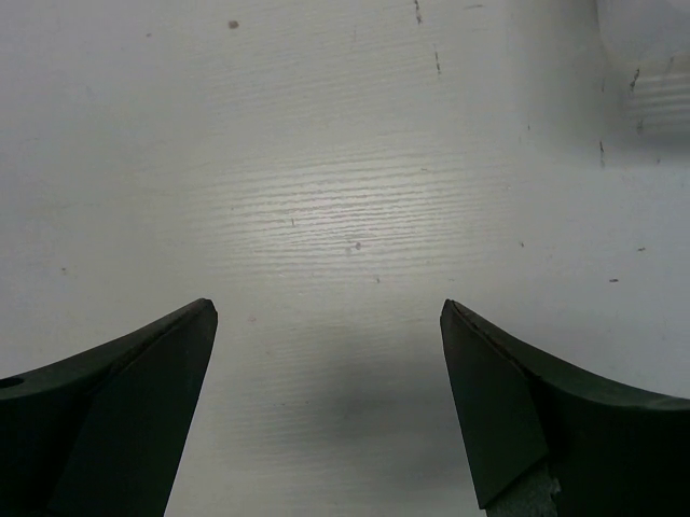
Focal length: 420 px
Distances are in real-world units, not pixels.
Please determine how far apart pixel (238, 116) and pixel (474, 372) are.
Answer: 208 mm
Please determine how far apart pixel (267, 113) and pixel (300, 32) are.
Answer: 52 mm
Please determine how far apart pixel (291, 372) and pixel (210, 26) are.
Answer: 216 mm
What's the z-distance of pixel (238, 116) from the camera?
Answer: 253 mm
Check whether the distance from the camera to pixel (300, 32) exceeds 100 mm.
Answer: Yep
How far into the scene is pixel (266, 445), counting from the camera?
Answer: 245 mm
